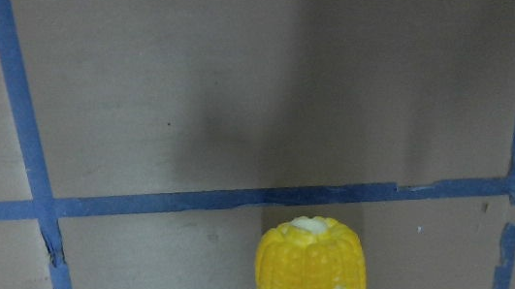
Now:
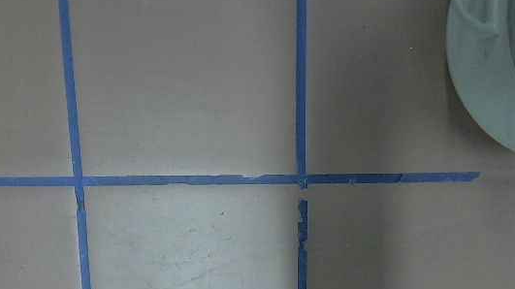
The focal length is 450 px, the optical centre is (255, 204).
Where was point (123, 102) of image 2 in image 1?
[131, 27]
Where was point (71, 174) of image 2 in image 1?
[28, 195]
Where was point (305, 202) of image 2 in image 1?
[514, 228]
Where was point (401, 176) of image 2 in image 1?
out of view
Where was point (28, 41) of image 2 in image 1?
out of view
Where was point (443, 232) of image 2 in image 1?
out of view
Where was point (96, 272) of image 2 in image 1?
out of view
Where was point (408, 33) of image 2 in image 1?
out of view
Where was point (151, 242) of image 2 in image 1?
out of view
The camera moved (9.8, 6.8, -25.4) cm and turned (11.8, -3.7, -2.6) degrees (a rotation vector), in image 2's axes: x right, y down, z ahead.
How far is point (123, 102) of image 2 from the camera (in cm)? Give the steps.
Same point in image 1: (131, 27)
Lens distortion: small
Without the rotation = (131, 27) rotated by (-11.8, 3.7, 2.6) degrees = (173, 125)
Disparity in x = 173 − 123 = 50 px
Pixels from centre = 173 − 255 = -82 px
Depth = (focal length × move right − pixels from centre × move ahead) ÷ disparity = (450 × 9.8 − (-82) × (-25.4)) ÷ 50 = (4410 − 2082.8) ÷ 50 = 2327.2 ÷ 50 = 46.5 cm
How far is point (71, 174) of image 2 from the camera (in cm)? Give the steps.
Same point in image 1: (28, 195)
Lens distortion: small
Without the rotation = (28, 195) rotated by (-11.8, 3.7, 2.6) degrees = (59, 278)
Disparity in y = 278 − 174 = 104 px
Pixels from centre = 278 − 204 = 74 px
Depth = (focal length × move down − pixels from centre × move ahead) ÷ disparity = (450 × 6.8 − 74 × (-25.4)) ÷ 104 = (3060 − (-1879.6)) ÷ 104 = 4939.6 ÷ 104 = 47.5 cm
